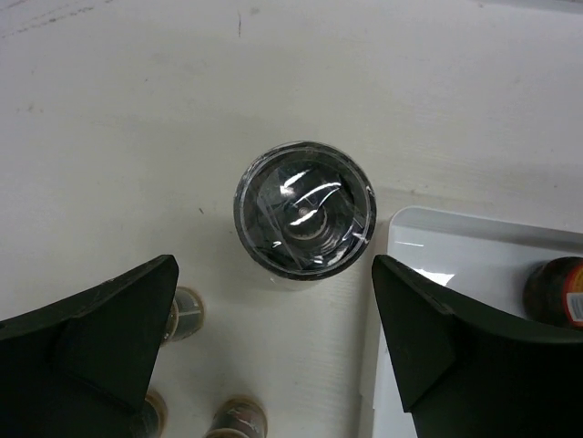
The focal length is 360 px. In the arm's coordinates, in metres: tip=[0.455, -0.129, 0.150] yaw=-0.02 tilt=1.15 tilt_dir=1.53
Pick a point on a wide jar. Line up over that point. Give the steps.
Wide jar: pixel (305, 213)
Going straight down, the gripper lands at: (273, 264)
Offset right in the image ~ 0.014 m
Offset up in the image ~ 0.022 m
Image right, in the arm's axes = (cos(yaw), sin(yaw)) = (cos(-0.02), sin(-0.02)) = (1.000, -0.020)
Image up, in the arm's axes = (-sin(yaw), cos(yaw)) = (0.020, 1.000)
Move = offset right * image right + offset up * image up = 0.014 * (1.000, -0.020) + 0.022 * (0.020, 1.000) = (0.014, 0.022) m
Goal = tip + move = (0.455, -0.129) + (0.014, 0.022) = (0.469, -0.107) m
Distance to move = sqrt(0.014**2 + 0.022**2) = 0.026 m
Lined up already (within 0.02 m)? 0.026 >= 0.02, so no
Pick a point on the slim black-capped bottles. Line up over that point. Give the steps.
Slim black-capped bottles: pixel (187, 313)
Going straight down, the gripper lands at: (273, 264)
Offset right in the image ~ -0.055 m
Offset up in the image ~ -0.018 m
Image right, in the arm's axes = (cos(yaw), sin(yaw)) = (cos(-0.02), sin(-0.02)) = (1.000, -0.020)
Image up, in the arm's axes = (-sin(yaw), cos(yaw)) = (0.020, 1.000)
Move = offset right * image right + offset up * image up = -0.055 * (1.000, -0.020) + (-0.018) * (0.020, 1.000) = (-0.055, -0.017) m
Goal = tip + move = (0.455, -0.129) + (-0.055, -0.017) = (0.400, -0.146) m
Distance to move = sqrt((-0.055)**2 + (-0.017)**2) = 0.058 m
Lined up already (within 0.02 m)? 0.058 >= 0.02, so no
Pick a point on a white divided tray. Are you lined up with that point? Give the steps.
White divided tray: pixel (474, 265)
Going straight down, the gripper lands at: (273, 264)
Offset right in the image ~ 0.159 m
Offset up in the image ~ 0.019 m
Image right, in the arm's axes = (cos(yaw), sin(yaw)) = (cos(-0.02), sin(-0.02)) = (1.000, -0.020)
Image up, in the arm's axes = (-sin(yaw), cos(yaw)) = (0.020, 1.000)
Move = offset right * image right + offset up * image up = 0.159 * (1.000, -0.020) + 0.019 * (0.020, 1.000) = (0.159, 0.016) m
Goal = tip + move = (0.455, -0.129) + (0.159, 0.016) = (0.614, -0.113) m
Distance to move = sqrt(0.159**2 + 0.016**2) = 0.160 m
Lined up (within 0.02 m)? 0.160 >= 0.02, so no
